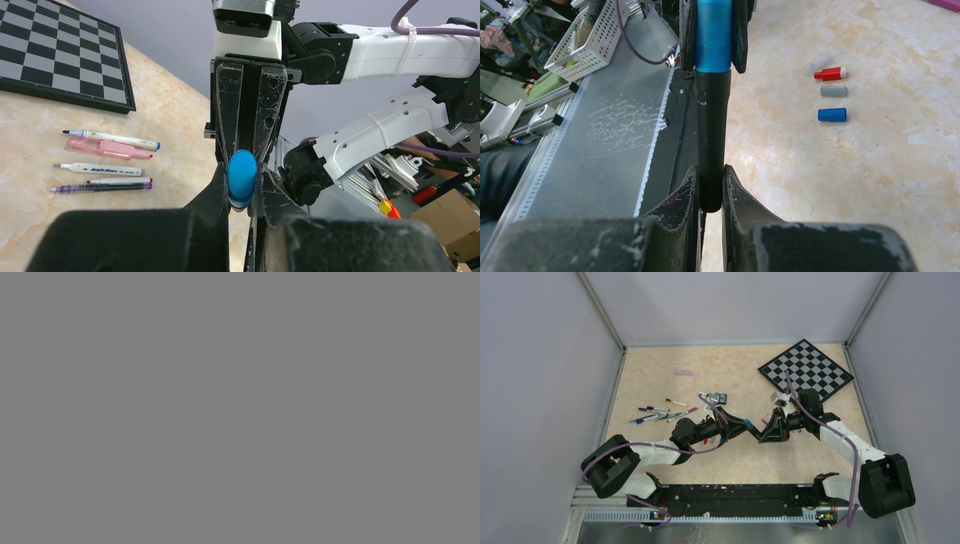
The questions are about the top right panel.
For the fingertips to be even with the cap at [713, 34], the arm must advance 0.5 inches.
